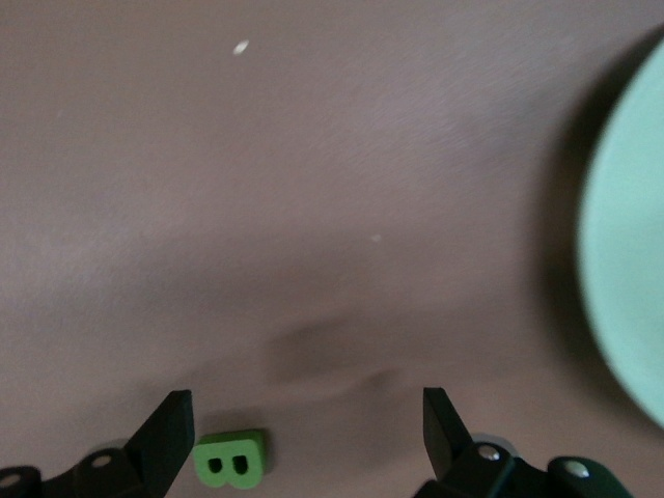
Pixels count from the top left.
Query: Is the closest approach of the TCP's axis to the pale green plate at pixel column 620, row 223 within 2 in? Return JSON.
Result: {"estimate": false}
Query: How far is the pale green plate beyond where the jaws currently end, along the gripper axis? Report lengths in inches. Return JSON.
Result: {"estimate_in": 0.3}
